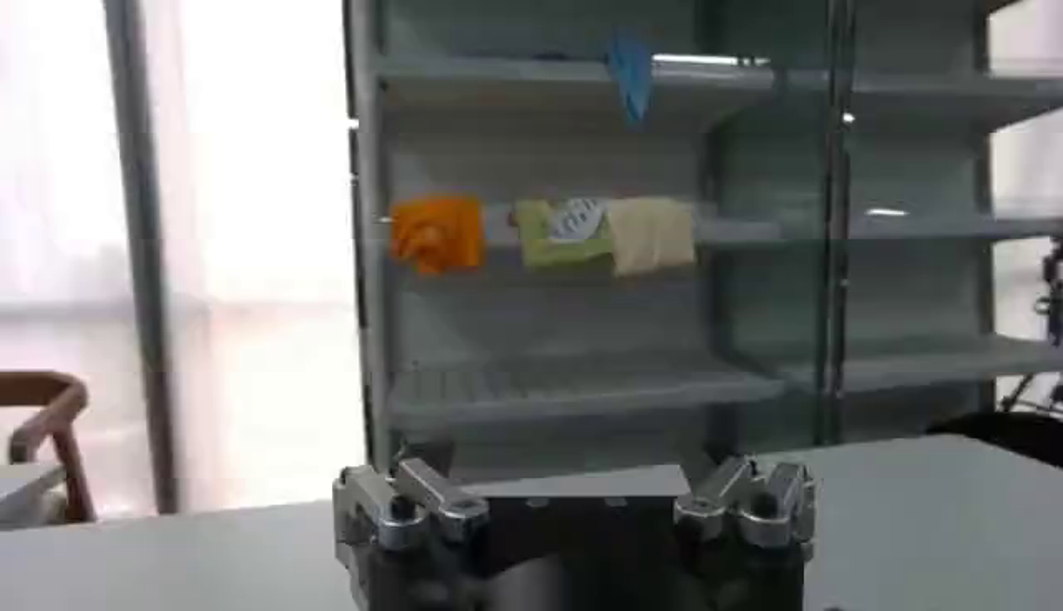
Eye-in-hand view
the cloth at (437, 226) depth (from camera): 1088 millimetres
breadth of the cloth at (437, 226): 178 millimetres
